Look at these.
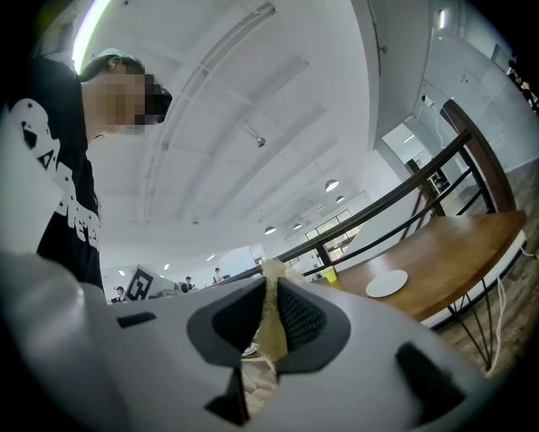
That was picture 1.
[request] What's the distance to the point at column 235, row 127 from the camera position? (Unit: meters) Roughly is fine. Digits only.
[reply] 2.4
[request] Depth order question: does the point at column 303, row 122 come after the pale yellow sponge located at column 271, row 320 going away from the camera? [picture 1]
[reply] yep
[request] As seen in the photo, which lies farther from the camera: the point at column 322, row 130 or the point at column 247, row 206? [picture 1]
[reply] point at column 247, row 206
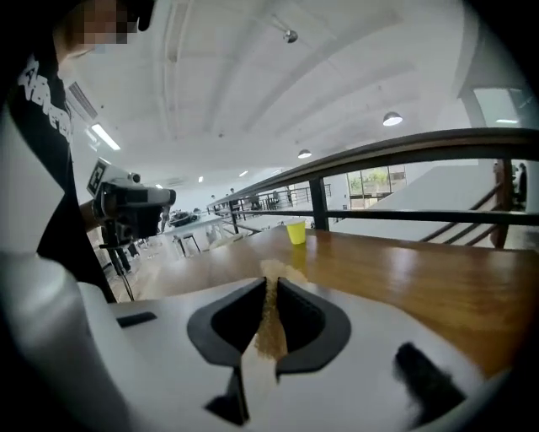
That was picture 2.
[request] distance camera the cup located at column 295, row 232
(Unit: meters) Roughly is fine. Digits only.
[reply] 0.4
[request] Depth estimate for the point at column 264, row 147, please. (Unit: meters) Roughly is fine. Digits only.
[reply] 4.9
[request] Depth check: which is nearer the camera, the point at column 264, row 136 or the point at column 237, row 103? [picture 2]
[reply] point at column 237, row 103
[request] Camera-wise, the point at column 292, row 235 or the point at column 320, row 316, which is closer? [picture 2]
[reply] point at column 320, row 316
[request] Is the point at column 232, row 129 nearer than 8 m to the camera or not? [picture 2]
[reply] yep
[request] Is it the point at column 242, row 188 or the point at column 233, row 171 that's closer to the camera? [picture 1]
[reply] point at column 233, row 171
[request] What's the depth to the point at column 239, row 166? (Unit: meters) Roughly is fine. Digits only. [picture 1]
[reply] 3.5
